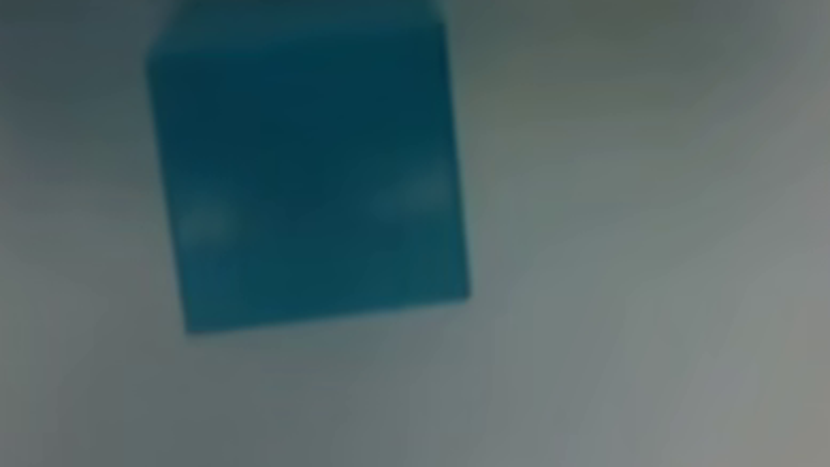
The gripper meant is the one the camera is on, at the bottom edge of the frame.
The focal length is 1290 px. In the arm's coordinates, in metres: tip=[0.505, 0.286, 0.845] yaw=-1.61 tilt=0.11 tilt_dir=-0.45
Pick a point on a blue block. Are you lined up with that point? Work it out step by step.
Blue block: pixel (304, 109)
Spot straight below the gripper: (413, 232)
Gap right in the picture ~ -0.014 m
Gap up in the picture ~ 0.017 m
Picture right, in the arm's axes = (cos(yaw), sin(yaw)) = (cos(-1.61), sin(-1.61)) = (-0.039, -0.999)
Picture up, in the arm's axes = (-sin(yaw), cos(yaw)) = (0.999, -0.039)
Move = gap right * picture right + gap up * picture up = -0.014 * (-0.039, -0.999) + 0.017 * (0.999, -0.039) = (0.018, 0.013) m
Goal = tip + move = (0.505, 0.286) + (0.018, 0.013) = (0.523, 0.299) m
Length of the move = sqrt(0.018**2 + 0.013**2) = 0.022 m
Lined up (within 0.02 m)? 0.022 >= 0.02, so no
